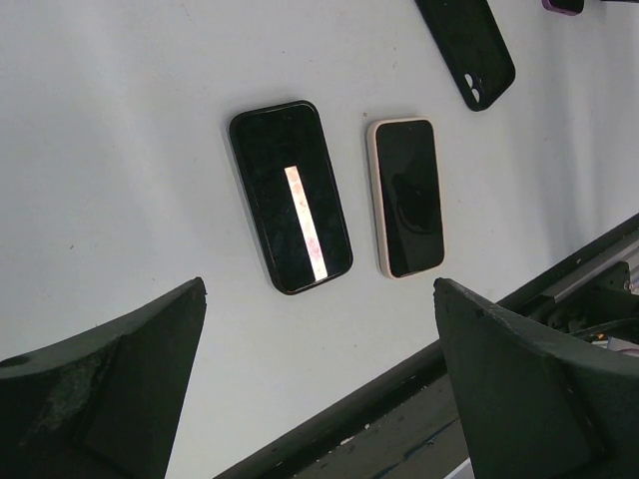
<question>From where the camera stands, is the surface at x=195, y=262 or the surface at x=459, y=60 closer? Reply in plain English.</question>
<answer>Should be the surface at x=195, y=262.</answer>
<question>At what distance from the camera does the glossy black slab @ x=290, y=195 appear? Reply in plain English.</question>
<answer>Roughly 31.6 cm from the viewpoint.</answer>
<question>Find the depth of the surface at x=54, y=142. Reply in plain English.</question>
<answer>Roughly 24.8 cm from the viewpoint.</answer>
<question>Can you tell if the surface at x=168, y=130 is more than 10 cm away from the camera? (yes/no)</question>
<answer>yes</answer>
